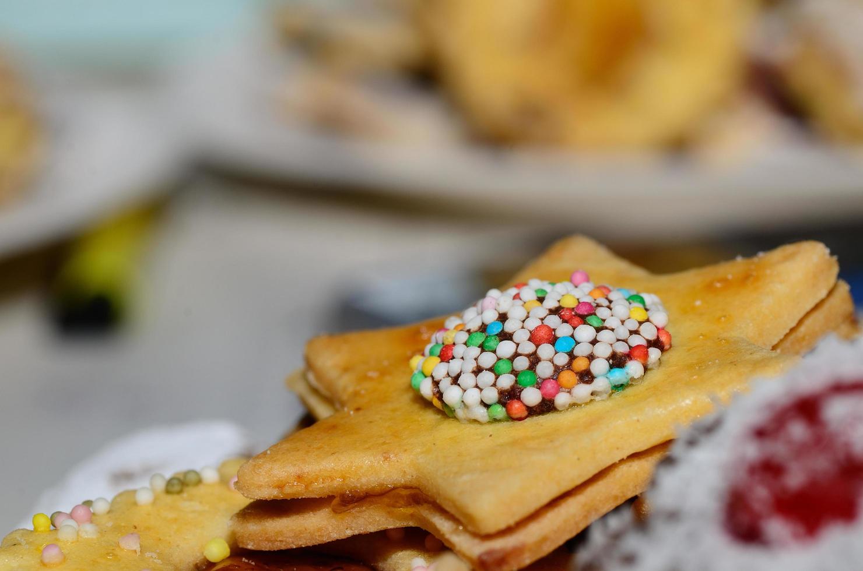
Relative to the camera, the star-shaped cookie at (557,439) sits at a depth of 109 mm.
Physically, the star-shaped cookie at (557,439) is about 50 mm in length.
